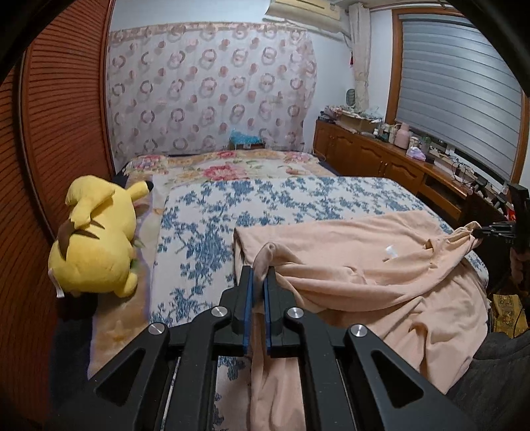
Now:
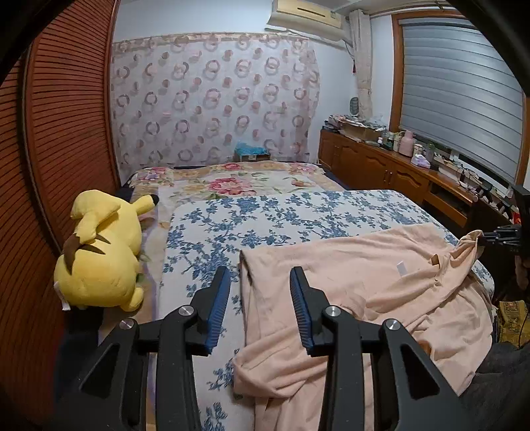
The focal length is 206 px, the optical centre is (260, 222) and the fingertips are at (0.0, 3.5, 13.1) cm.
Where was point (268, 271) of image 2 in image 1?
[262, 248]
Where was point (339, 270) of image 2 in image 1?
[333, 250]
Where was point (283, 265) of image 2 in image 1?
[277, 243]
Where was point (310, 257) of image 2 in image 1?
[304, 236]
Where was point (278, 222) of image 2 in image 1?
[272, 204]
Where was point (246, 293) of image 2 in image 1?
[238, 270]
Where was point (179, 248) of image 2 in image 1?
[173, 229]
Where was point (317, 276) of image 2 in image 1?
[311, 255]
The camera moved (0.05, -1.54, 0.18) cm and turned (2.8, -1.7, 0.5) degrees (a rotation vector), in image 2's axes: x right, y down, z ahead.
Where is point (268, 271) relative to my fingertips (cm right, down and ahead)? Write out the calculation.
Match in image 1: (262, 248)
Lens distortion: too large to triangulate
Depth ≈ 26.6 cm
Right of the camera ≈ 1.0 cm
Down from the camera ≈ 6.5 cm
From the fingertips = (right, down, depth) − fingertips = (1.0, 6.5, 26.6) − (0.0, 3.5, 13.1) = (1.0, 3.0, 13.5) cm
Would closing now pinch that exact spot? no
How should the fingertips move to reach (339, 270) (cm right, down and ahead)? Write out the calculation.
Match in image 1: (333, 250)
Lens distortion: too large to triangulate
Depth ≈ 28.0 cm
Right of the camera ≈ 11.6 cm
Down from the camera ≈ 6.9 cm
From the fingertips = (right, down, depth) − fingertips = (11.6, 6.9, 28.0) − (0.0, 3.5, 13.1) = (11.6, 3.4, 14.9) cm
Would closing now pinch that exact spot? no
